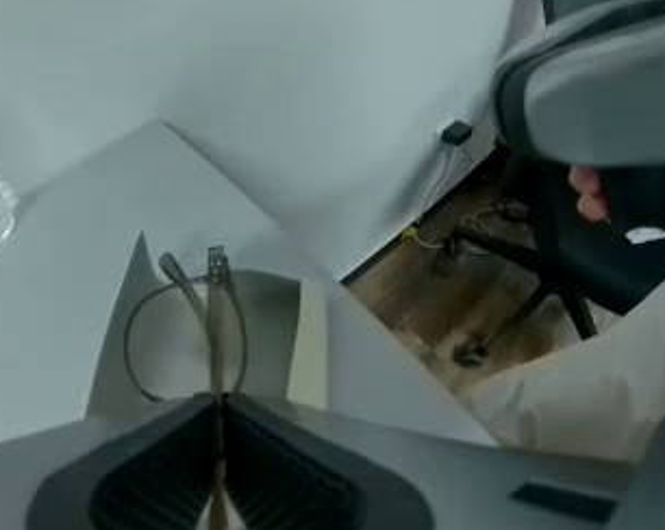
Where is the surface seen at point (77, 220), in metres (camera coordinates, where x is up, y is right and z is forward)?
(0.036, -0.216, 0.221)

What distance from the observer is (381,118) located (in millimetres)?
573

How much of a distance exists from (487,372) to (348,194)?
1.808 ft

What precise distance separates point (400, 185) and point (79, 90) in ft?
2.24

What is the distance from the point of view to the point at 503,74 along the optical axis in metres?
0.86

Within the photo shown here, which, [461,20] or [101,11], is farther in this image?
[461,20]

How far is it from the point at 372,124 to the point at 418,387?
0.49 m

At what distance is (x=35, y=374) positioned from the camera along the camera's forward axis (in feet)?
0.51

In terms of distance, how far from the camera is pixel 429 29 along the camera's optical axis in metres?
0.52

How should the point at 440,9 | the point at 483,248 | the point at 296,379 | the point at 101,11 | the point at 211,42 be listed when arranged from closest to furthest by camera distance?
the point at 296,379
the point at 101,11
the point at 211,42
the point at 440,9
the point at 483,248

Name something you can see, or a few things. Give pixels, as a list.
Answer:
- open case (279, 326)

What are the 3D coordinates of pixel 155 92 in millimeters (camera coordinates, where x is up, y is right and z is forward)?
(183, -174, 277)

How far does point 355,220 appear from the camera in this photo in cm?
72.4

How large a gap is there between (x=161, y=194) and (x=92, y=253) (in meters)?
0.08

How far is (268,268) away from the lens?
20.8cm

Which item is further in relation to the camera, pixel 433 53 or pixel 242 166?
pixel 433 53

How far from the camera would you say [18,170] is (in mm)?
212

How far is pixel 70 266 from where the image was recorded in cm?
19.9
